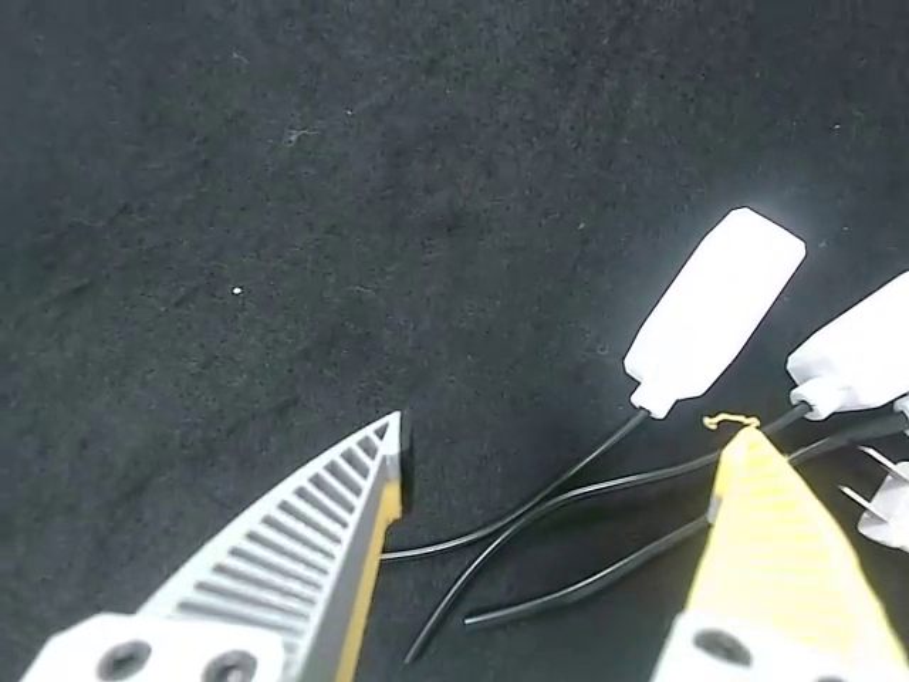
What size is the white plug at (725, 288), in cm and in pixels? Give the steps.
Physical size ≈ 5.9 cm
Opposite edges: (642, 408), (772, 222)
Size in pixels = √((772 - 642)² + (408 - 222)²) = 227 px
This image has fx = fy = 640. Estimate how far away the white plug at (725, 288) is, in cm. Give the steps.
Depth = focal length × physical size / size in pixels = 640 × 5.9 / 227 = 16.6 cm
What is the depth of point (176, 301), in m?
0.194
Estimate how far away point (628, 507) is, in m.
0.184
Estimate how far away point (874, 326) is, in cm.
16.6
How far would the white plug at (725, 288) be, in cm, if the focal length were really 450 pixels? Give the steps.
Depth = focal length × physical size / size in pixels = 450 × 5.9 / 227 = 11.7 cm
